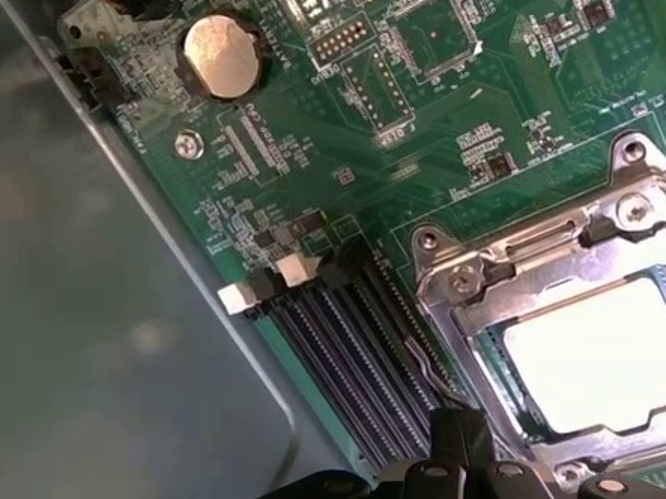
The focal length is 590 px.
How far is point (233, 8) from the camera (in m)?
0.15
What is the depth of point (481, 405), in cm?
17.6
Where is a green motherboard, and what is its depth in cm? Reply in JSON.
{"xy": [430, 102], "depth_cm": 14.6}
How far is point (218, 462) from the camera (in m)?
0.15
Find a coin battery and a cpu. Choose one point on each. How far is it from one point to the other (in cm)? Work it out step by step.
Coin battery: pixel (220, 57), depth ≈ 14.6 cm
Cpu: pixel (608, 355), depth ≈ 15.6 cm
Gap across the image ≈ 12.5 cm
Depth gap = 15.6 - 14.6 = 1.0 cm
Distance = √(gap across the image² + depth gap²) = √(12.5² + 1.0²) = 12.5 cm
